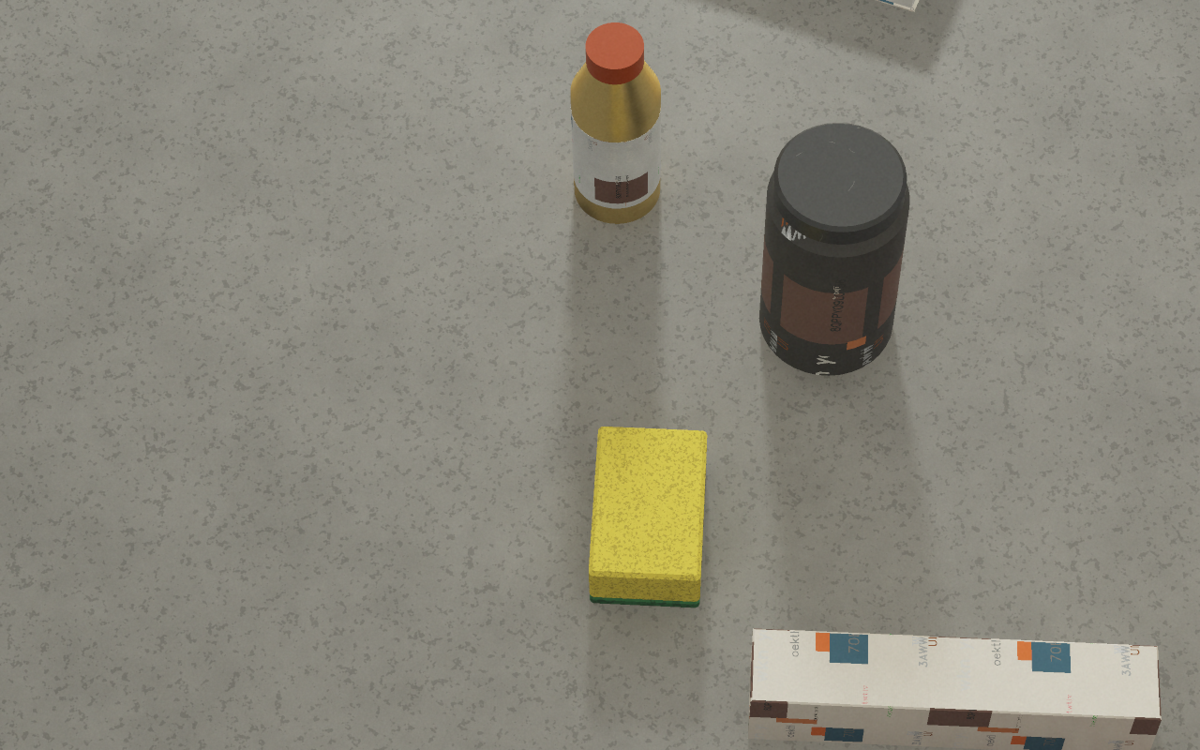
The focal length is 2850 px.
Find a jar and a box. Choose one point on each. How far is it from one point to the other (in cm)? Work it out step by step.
Jar: at (832, 248), depth ≈ 139.8 cm
Box: at (952, 691), depth ≈ 135.9 cm
Gap in the image plane ≈ 21.9 cm
Depth gap = 139.8 - 135.9 = 3.9 cm
Total distance = sqrt(gap in the image plane^2 + depth gap^2) = sqrt(21.9^2 + 3.9^2) = 22.2 cm
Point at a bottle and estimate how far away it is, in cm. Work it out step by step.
Position in the image: (616, 127)
Edges: (571, 123), (660, 123)
Size in pixels = 660 - 571 = 89 px
Real size ≈ 4.7 cm
Distance = focal length * real size / size in pixels = 2850 * 4.7 / 89 = 150.5 cm
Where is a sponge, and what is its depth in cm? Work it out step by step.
Position in the image: (648, 517)
Edges: (643, 605), (651, 428)
Size in pixels = sqrt((651 - 643)^2 + (605 - 428)^2) = 177 px
Real size ≈ 9.1 cm
Distance = focal length * real size / size in pixels = 2850 * 9.1 / 177 = 146.5 cm
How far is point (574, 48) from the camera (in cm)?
161.6
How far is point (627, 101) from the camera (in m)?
1.469
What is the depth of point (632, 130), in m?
1.482
